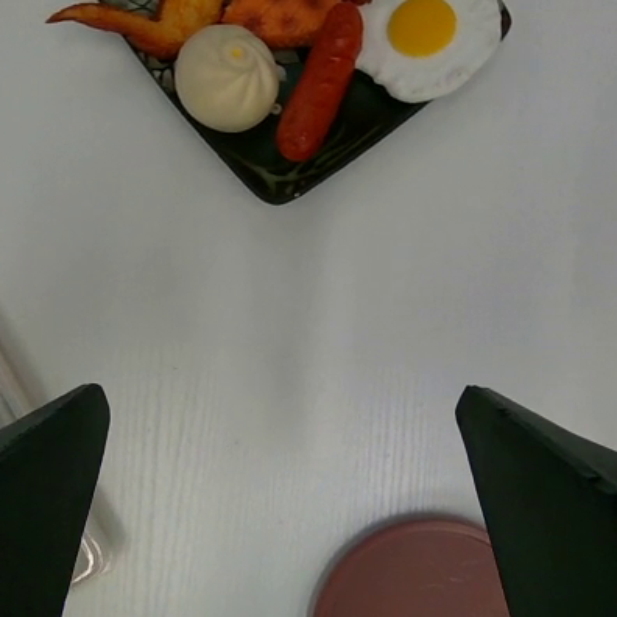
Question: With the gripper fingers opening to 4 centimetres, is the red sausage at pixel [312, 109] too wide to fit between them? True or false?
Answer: False.

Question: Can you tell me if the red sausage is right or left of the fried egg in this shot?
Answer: Left.

